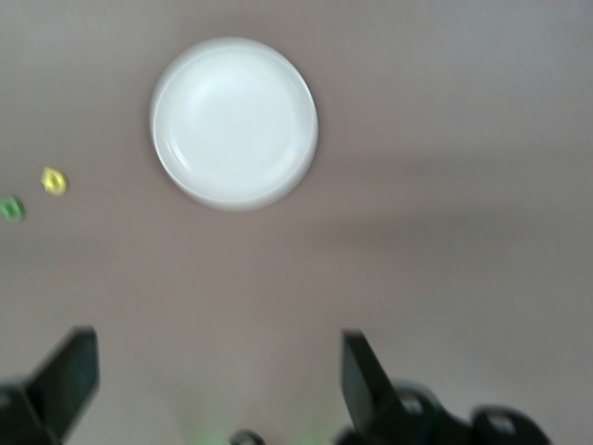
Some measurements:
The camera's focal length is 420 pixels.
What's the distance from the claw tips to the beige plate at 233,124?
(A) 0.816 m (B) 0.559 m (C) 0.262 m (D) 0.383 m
D
